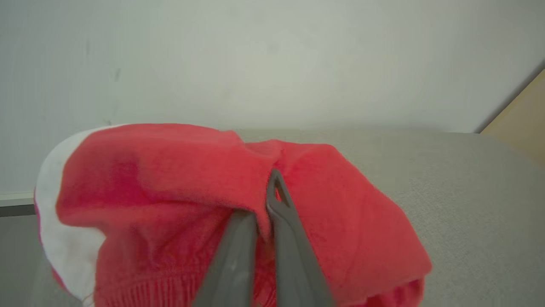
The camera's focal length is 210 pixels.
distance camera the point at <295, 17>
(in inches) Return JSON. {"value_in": 12.1}
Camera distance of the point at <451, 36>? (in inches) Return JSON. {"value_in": 15.1}
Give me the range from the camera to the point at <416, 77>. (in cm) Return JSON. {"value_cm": 43.8}
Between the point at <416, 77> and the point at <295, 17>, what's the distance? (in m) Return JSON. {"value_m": 0.309}
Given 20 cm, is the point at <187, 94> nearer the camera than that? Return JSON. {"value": false}
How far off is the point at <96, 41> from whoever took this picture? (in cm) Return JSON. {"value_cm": 26.7}
